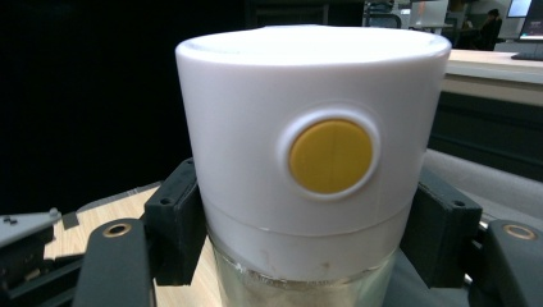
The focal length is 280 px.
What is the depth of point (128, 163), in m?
1.31
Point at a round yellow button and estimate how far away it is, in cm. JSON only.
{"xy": [332, 156], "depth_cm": 4.9}
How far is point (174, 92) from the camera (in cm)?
130.8
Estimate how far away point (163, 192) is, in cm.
7.5
